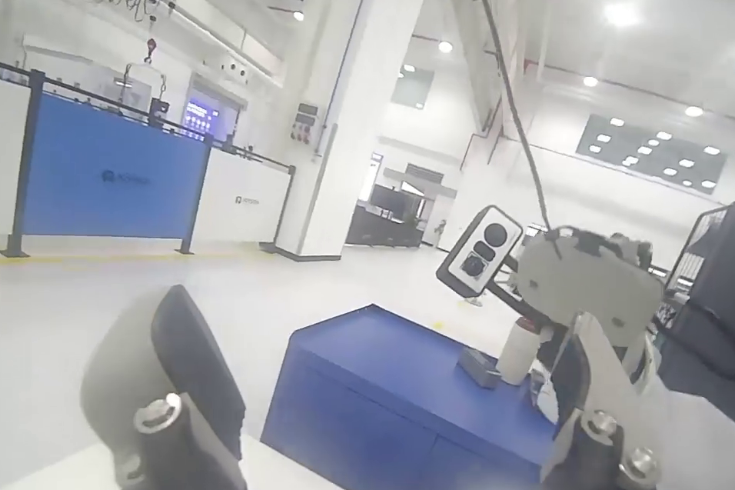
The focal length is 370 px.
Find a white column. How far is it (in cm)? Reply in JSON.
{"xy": [330, 178], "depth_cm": 435.6}
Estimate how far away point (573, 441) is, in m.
0.082
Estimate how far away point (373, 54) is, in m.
4.105
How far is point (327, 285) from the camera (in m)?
3.938
